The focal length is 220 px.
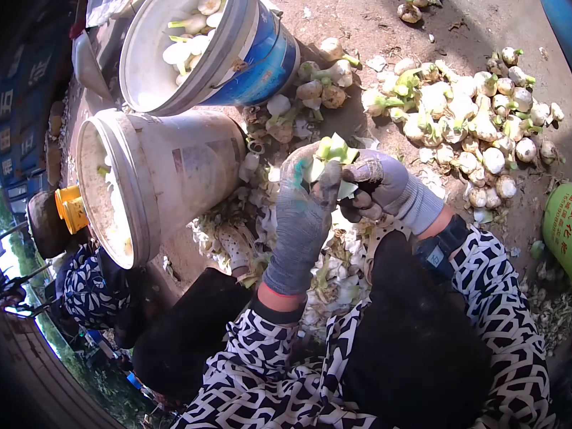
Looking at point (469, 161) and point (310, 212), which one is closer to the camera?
point (310, 212)

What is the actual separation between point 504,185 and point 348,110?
39.7 centimetres

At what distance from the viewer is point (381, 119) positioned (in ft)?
1.356

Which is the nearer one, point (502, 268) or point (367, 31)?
point (502, 268)

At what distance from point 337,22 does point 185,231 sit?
0.848 m

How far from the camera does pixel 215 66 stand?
0.729 feet

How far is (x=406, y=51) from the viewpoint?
334 mm

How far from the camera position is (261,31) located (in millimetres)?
255

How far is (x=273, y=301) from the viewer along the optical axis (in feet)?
0.868

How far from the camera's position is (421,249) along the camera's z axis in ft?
0.763

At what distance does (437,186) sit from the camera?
16.26 inches

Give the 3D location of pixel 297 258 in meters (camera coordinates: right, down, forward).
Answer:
(0.012, 0.048, 0.241)

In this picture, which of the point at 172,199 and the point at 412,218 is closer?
the point at 412,218

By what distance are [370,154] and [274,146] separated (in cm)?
32.5

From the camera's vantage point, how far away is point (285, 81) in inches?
16.73

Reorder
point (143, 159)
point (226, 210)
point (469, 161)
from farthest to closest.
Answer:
point (226, 210) → point (469, 161) → point (143, 159)

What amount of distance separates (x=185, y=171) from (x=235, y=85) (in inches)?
6.89

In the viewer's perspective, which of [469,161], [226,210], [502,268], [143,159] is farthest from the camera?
[226,210]

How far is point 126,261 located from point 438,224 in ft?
1.819

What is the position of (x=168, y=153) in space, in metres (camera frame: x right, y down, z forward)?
(-0.204, -0.102, 0.333)

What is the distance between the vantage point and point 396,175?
22.6 centimetres

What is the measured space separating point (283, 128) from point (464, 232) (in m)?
0.396

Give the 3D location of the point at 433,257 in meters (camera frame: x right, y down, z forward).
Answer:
(0.181, 0.055, 0.226)
